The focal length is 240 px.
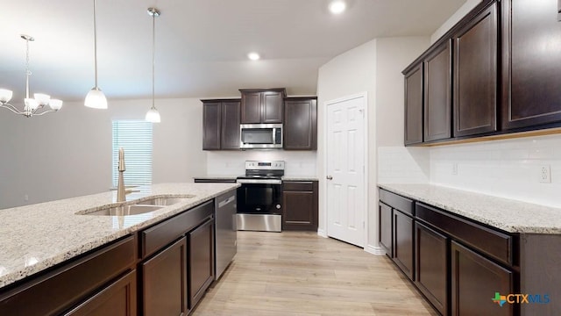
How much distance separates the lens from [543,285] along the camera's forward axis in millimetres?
1108

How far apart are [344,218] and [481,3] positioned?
268cm

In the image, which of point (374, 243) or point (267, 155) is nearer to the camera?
point (374, 243)

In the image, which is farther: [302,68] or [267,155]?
[267,155]

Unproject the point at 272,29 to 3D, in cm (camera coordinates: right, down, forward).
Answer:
(-10, -155, 288)

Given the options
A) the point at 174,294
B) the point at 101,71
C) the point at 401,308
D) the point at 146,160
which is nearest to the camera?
the point at 174,294

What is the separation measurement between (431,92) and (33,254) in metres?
3.01

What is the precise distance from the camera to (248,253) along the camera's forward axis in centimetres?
313

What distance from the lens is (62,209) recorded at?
147 cm

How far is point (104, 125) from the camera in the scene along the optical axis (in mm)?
5348

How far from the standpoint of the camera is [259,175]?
4500 mm

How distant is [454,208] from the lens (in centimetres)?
154

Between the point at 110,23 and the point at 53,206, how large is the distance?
88.1 inches

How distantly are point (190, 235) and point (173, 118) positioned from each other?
4005 mm

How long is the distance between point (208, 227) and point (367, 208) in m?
2.06

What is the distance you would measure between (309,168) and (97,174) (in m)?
4.71

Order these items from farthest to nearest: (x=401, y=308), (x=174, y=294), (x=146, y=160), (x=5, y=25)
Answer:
(x=146, y=160)
(x=5, y=25)
(x=401, y=308)
(x=174, y=294)

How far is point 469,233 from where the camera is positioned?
1.41m

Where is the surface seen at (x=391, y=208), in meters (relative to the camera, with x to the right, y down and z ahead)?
(1.21, 0.55, 2.62)

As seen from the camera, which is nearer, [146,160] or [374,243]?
[374,243]

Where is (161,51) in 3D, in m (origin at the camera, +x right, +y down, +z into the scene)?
(-1.70, -1.52, 3.42)

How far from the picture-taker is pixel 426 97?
2525 mm

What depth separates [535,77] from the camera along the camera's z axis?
4.42 ft
